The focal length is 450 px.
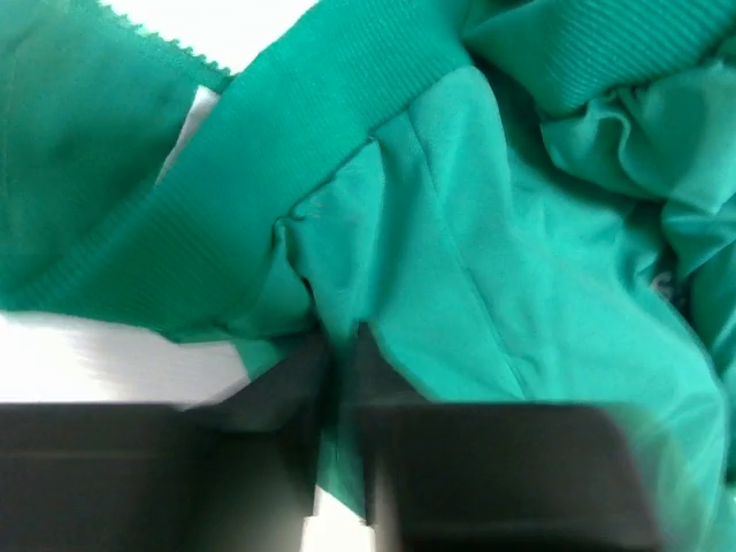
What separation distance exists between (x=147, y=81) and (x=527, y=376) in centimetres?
13.9

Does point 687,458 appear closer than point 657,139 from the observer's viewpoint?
No

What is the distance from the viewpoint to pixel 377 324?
0.130 meters

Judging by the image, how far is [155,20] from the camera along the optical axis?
11.6 cm

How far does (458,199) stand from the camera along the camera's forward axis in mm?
132

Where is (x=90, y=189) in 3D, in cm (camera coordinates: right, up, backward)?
(-6.8, 2.3, -11.4)

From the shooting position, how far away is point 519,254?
138 millimetres

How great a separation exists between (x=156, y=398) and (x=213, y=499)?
11.2cm

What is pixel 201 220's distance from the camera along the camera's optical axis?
11.5cm

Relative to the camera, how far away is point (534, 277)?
5.56 inches

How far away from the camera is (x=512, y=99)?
14.1cm

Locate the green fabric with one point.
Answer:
(338, 380)

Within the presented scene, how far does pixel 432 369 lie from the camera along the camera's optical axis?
0.442 ft

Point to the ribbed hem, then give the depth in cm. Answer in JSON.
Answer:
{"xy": [288, 150], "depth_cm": 12.0}

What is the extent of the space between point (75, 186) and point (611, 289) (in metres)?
0.171

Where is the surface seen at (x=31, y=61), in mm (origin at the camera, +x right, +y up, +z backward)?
(-78, 52, -106)

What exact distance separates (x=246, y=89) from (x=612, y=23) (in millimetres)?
87

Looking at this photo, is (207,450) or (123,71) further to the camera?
(123,71)

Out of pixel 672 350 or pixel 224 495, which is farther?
pixel 672 350
